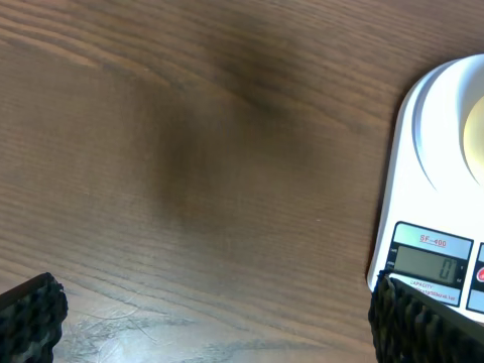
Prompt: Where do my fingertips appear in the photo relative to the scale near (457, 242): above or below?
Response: Below.

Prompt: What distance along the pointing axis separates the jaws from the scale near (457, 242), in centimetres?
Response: 14.2 cm.

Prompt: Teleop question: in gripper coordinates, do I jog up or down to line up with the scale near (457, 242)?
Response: Down.

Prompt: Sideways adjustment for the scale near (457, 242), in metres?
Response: Right 0.191 m.

